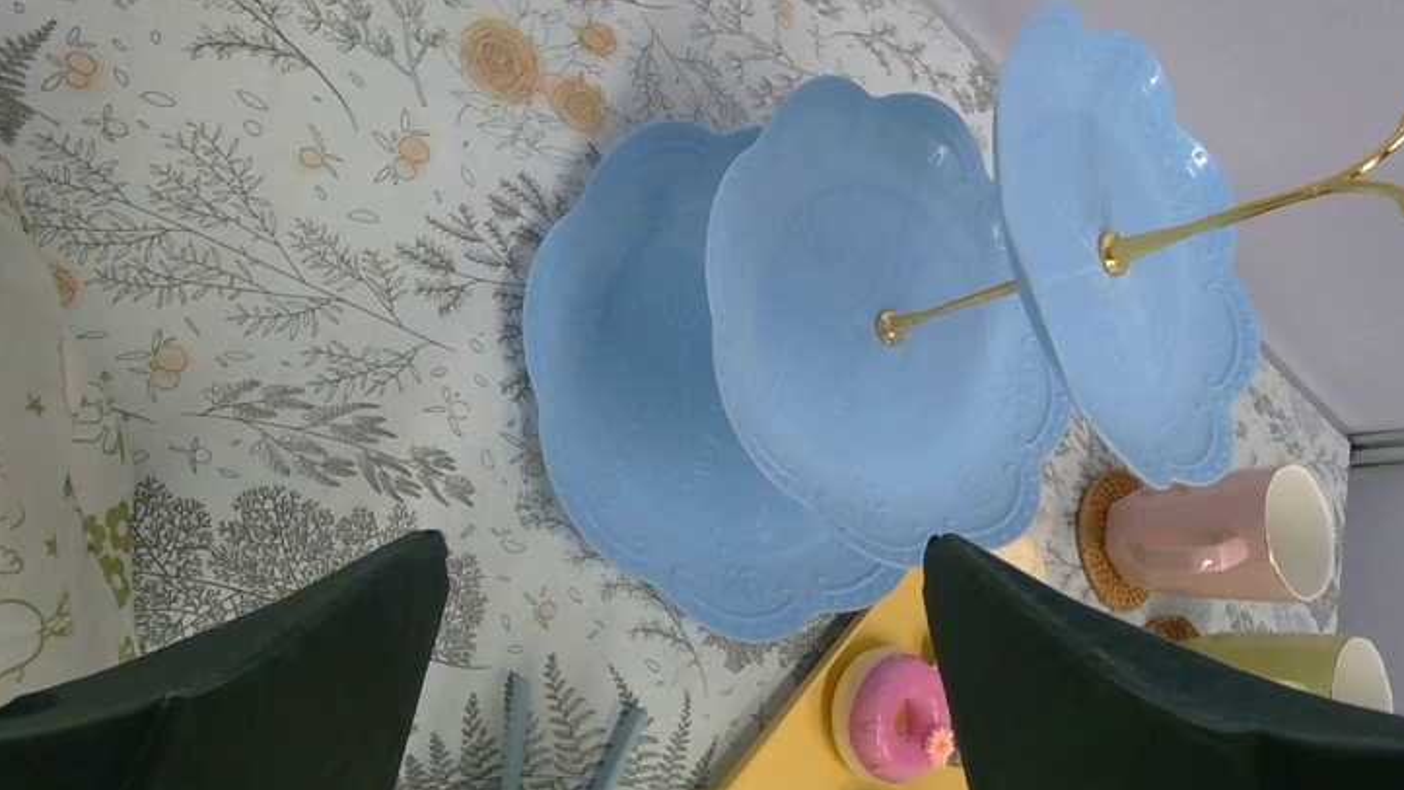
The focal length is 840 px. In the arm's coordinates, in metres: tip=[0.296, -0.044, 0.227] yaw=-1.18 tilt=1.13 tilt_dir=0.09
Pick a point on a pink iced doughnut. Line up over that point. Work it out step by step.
Pink iced doughnut: pixel (891, 720)
Spot straight below the gripper: (402, 569)
Gap right in the image ≈ 0.235 m
Gap up in the image ≈ -0.074 m
Image right, in the arm's axes = (cos(yaw), sin(yaw)) = (cos(-1.18), sin(-1.18)) = (0.381, -0.925)
Image up, in the arm's axes = (-sin(yaw), cos(yaw)) = (0.925, 0.381)
Move = gap right × image right + gap up × image up = 0.235 × (0.381, -0.925) + (-0.074) × (0.925, 0.381) = (0.021, -0.246) m
New position = tip + move = (0.296, -0.044) + (0.021, -0.246) = (0.317, -0.290) m
Distance to move = √(0.021² + (-0.246)²) = 0.247 m
Lined up already (within 0.02 m)? 0.247 ≥ 0.02, so no
